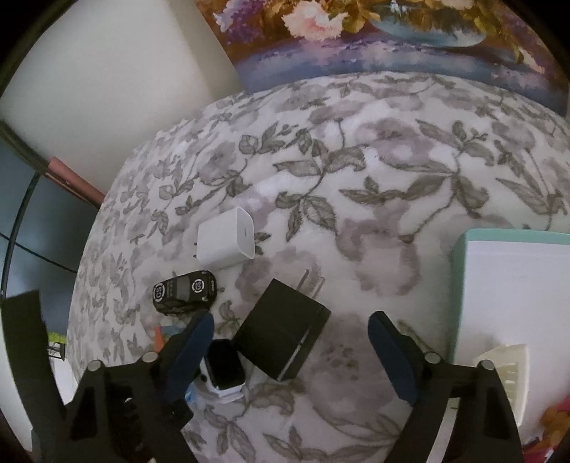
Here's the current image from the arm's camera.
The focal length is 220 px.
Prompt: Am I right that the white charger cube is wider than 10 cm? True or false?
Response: False.

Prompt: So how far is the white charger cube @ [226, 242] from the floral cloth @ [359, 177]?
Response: Approx. 11.5 cm.

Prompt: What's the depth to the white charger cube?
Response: Approx. 16.0 cm.

